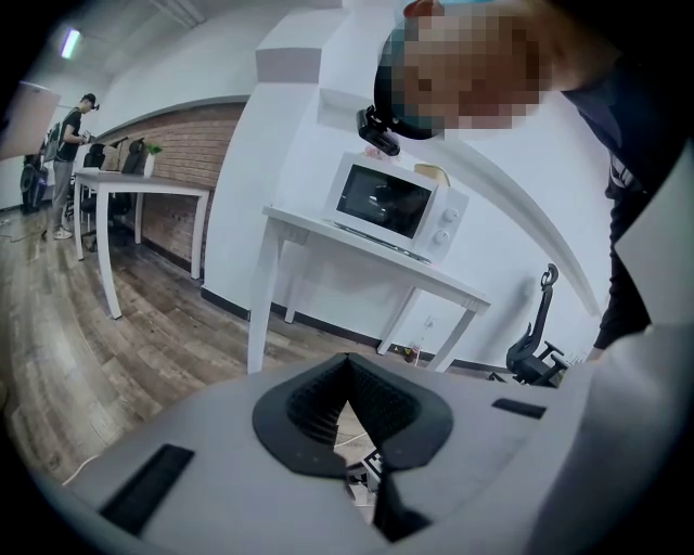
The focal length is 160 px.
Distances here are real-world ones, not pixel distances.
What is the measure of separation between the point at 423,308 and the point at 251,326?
1073mm

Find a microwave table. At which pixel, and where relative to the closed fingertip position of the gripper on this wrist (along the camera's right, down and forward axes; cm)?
(369,245), offset (5.3, -12.9, 29.7)

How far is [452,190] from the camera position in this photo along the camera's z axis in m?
0.413

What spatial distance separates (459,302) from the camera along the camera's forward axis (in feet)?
1.558

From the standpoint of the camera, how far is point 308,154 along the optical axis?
85.0cm

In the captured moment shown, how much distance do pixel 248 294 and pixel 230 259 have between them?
0.242 metres

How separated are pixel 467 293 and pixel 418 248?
0.682ft

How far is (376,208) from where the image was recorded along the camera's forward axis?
19.35 inches

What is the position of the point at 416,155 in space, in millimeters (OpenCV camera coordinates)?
(439, -734, 823)

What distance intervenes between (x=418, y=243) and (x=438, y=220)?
0.094 metres

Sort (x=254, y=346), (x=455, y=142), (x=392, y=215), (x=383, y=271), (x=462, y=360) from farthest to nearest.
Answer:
1. (x=462, y=360)
2. (x=455, y=142)
3. (x=254, y=346)
4. (x=392, y=215)
5. (x=383, y=271)

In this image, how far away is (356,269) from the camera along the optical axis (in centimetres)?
104.6

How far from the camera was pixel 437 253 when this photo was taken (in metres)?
0.475

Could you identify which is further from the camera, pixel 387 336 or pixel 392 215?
pixel 387 336

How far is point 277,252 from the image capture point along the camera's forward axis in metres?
0.469

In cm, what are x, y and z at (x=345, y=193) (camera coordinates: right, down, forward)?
(0.1, -26.8, 50.3)

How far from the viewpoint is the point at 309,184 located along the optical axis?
0.905 m

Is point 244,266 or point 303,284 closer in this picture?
point 244,266
